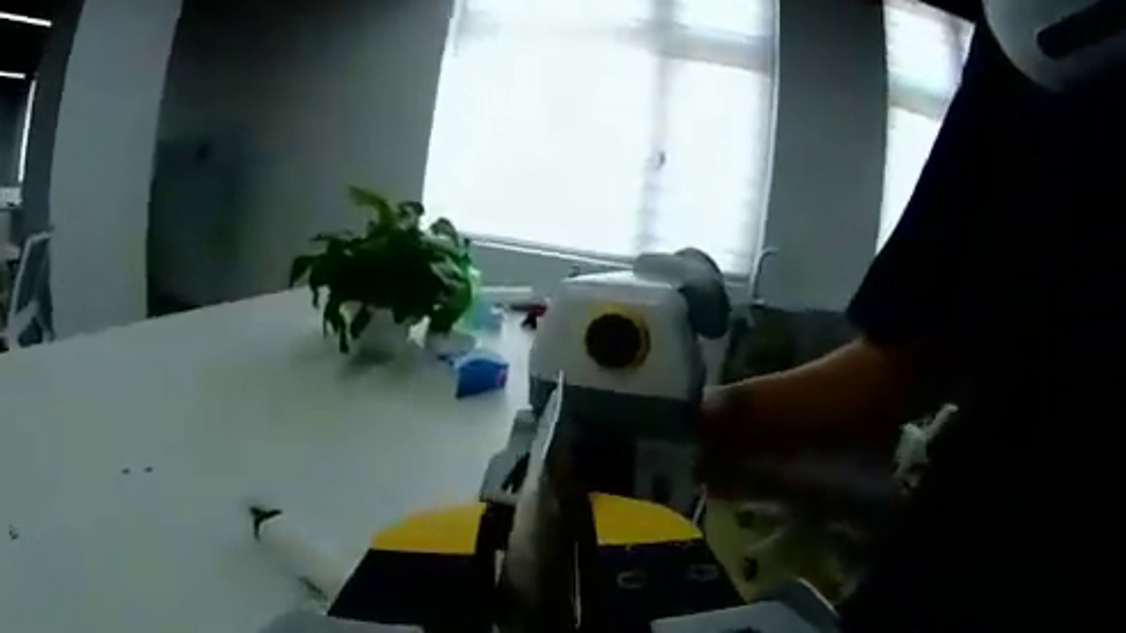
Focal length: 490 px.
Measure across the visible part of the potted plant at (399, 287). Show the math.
True size: about 33.0 cm
Edge pixels: (329, 234), (449, 326)
Apparent size = sqrt((449 - 329)^2 + (326 - 234)^2) = 151 px
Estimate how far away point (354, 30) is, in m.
2.54
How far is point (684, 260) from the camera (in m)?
0.22
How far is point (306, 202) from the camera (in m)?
2.69
